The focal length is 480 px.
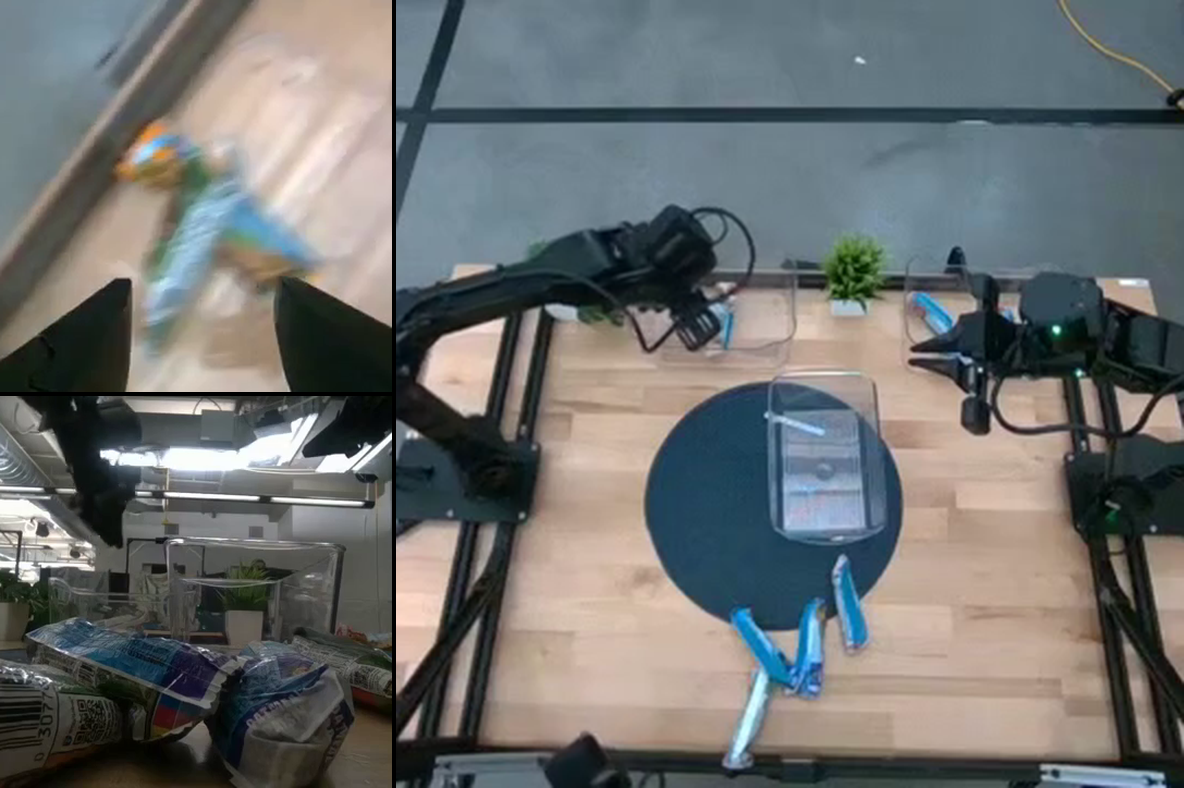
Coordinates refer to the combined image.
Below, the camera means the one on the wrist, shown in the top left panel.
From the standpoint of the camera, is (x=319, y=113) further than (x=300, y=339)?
Yes

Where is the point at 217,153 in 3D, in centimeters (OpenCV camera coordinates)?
(1.0, -2.0, 22.8)

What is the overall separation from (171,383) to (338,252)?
118 mm

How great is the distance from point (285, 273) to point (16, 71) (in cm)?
129.3

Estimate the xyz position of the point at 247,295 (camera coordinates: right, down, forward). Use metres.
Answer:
(0.028, 0.056, 0.268)

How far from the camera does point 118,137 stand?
0.284m

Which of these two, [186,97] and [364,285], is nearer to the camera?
[364,285]

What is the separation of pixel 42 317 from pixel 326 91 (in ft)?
0.721

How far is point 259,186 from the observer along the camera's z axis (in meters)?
0.282

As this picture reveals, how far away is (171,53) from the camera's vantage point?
29.0cm

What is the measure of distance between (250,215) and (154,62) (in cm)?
10.9

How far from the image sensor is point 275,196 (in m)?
0.279

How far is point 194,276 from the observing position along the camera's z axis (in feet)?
0.796

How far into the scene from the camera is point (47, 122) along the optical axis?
1278 millimetres

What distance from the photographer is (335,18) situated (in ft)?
0.973

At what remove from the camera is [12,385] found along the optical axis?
0.056 meters

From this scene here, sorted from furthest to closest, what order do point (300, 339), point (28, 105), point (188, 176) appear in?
point (28, 105), point (188, 176), point (300, 339)
